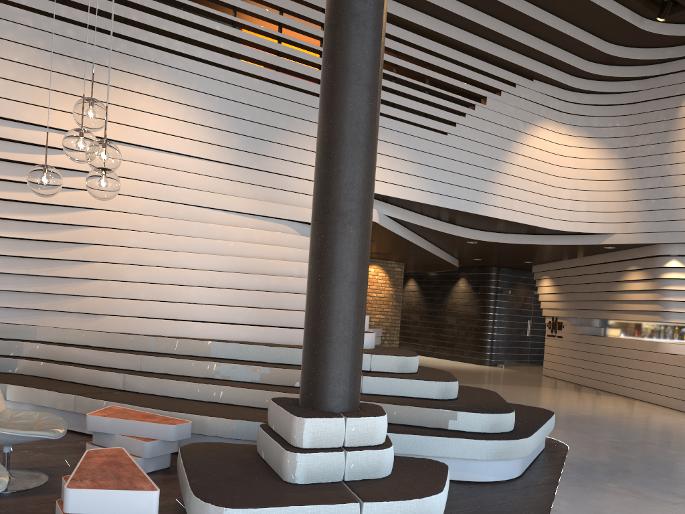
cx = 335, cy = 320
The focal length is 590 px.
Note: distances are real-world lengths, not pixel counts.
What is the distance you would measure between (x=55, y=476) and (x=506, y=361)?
1339 centimetres

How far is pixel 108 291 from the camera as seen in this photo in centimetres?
611

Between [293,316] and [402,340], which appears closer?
[293,316]

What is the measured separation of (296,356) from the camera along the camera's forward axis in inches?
223

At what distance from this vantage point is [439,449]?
15.2 feet

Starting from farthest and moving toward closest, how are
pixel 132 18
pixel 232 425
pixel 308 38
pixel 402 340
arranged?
pixel 402 340 → pixel 308 38 → pixel 132 18 → pixel 232 425

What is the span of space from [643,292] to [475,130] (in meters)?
4.40

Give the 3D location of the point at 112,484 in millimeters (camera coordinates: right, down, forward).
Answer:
(-1118, 820, 2948)

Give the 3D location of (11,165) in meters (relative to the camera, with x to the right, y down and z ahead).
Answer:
(-3.16, -1.51, 5.75)

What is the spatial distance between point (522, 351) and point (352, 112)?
42.6 feet

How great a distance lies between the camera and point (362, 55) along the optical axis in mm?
3436

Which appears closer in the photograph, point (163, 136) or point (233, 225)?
point (163, 136)

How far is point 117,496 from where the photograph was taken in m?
2.87

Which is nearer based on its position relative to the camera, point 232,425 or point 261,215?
point 232,425

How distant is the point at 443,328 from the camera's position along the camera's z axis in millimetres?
17353

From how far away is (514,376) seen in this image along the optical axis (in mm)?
13606

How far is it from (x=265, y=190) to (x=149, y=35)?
2.01 meters

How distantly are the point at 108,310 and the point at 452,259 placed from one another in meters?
9.41

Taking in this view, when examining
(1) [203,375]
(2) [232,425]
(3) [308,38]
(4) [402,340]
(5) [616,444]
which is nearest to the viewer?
(2) [232,425]

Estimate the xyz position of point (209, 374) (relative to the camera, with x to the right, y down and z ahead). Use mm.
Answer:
(-1207, 511, 5622)

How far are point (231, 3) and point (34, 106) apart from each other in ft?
8.33

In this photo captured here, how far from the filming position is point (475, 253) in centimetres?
1299

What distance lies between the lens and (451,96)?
8634mm
